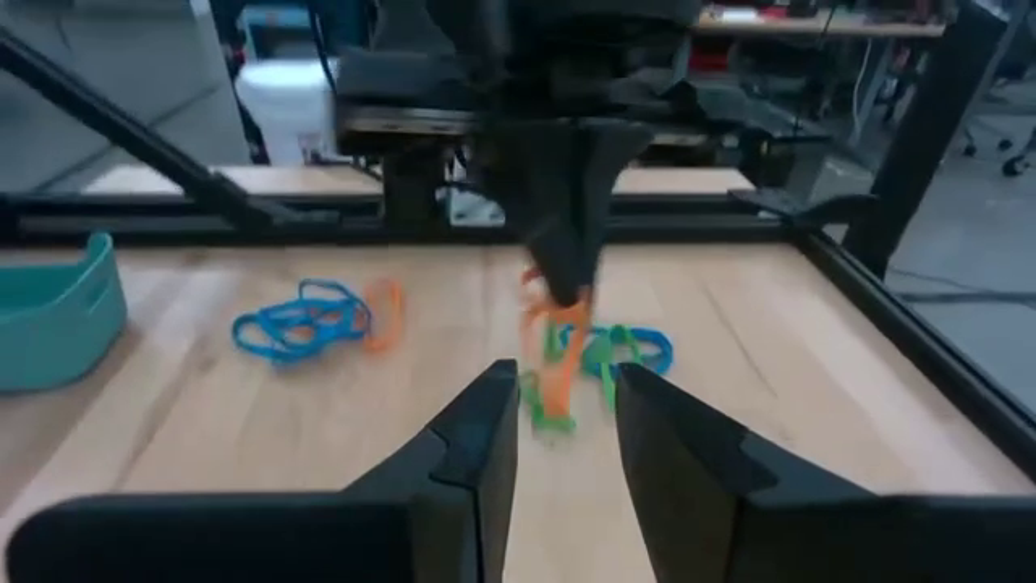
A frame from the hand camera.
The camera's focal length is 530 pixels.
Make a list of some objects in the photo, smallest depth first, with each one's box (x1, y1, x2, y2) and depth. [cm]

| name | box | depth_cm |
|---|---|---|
| teal plastic bin | [0, 233, 126, 394] | 29.9 |
| green rubber toy | [581, 326, 643, 413] | 35.1 |
| blue rope loop | [560, 326, 673, 379] | 35.7 |
| blue rope loop | [231, 279, 372, 364] | 38.1 |

